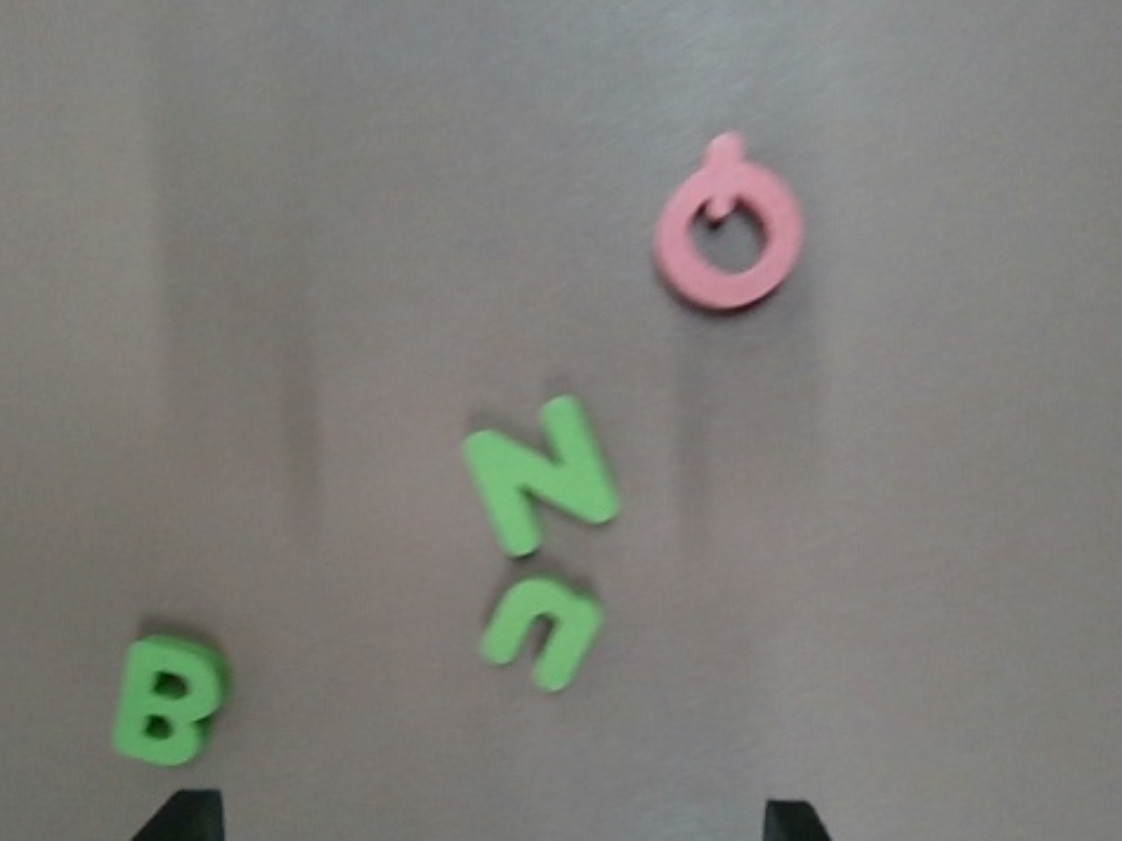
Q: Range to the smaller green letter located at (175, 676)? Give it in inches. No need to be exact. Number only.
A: 9
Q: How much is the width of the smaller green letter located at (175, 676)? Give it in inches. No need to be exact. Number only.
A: 1
